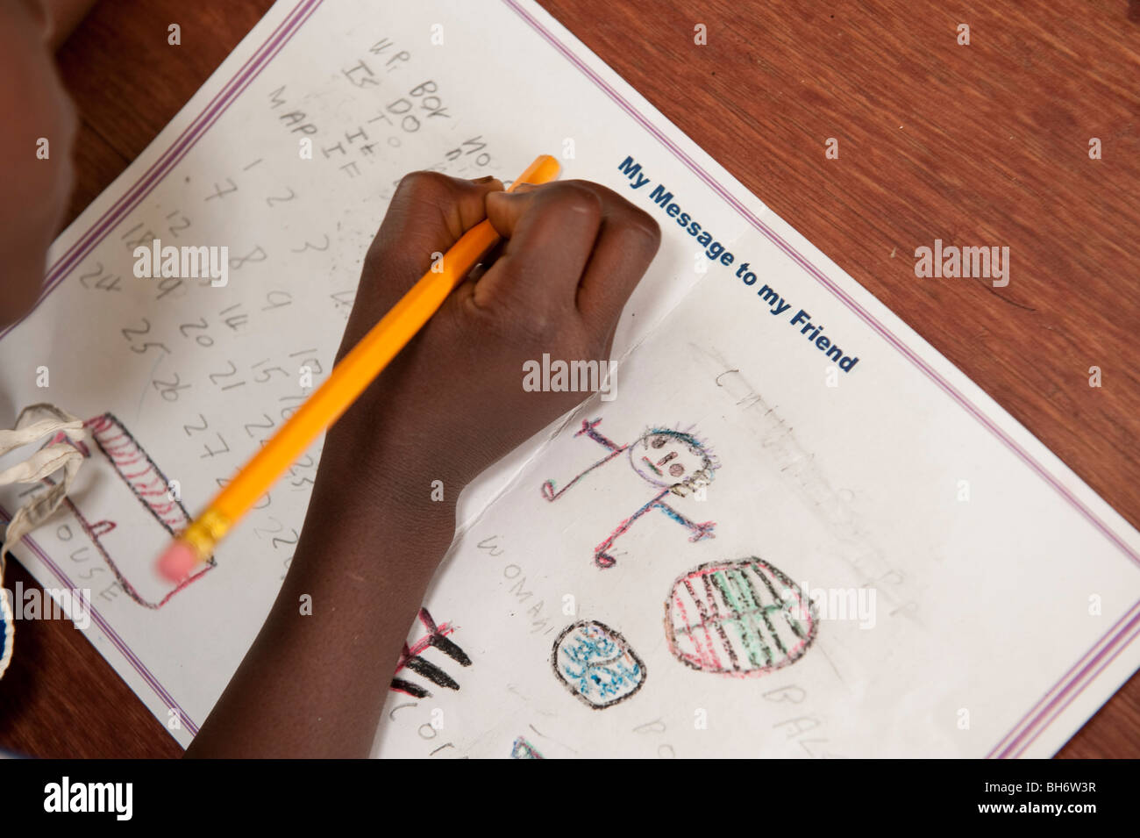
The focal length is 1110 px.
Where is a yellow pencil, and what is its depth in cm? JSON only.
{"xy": [337, 391], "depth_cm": 31.4}
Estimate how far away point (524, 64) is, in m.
0.405
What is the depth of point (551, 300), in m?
0.340
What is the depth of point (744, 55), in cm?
38.9
